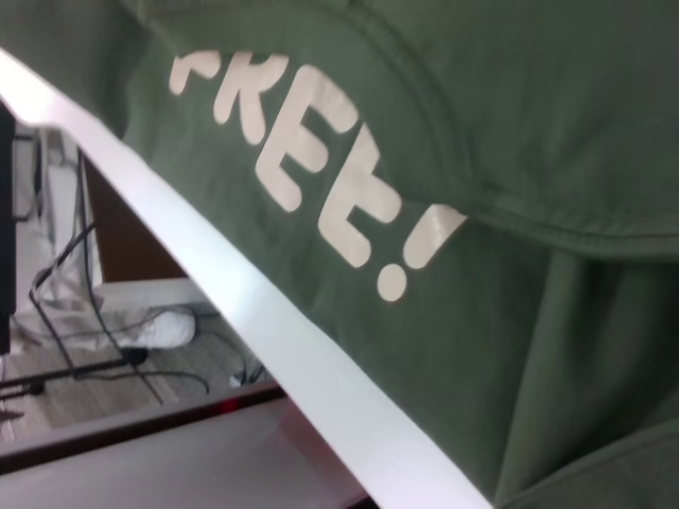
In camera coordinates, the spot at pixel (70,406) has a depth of 156.5 cm.
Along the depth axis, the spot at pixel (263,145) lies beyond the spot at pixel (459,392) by 5.3 cm.
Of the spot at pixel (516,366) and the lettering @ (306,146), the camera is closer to the spot at pixel (516,366).
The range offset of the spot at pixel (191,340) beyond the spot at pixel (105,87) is 94.7 cm.
